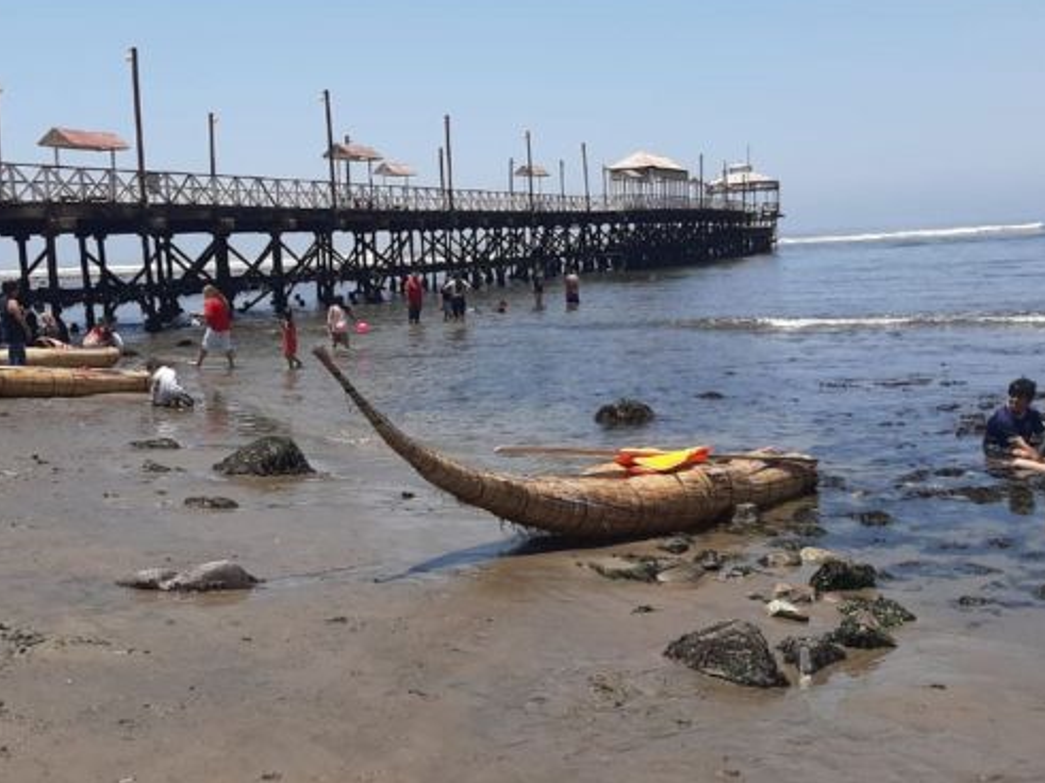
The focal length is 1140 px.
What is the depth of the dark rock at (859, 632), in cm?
636.3
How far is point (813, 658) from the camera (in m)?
6.09
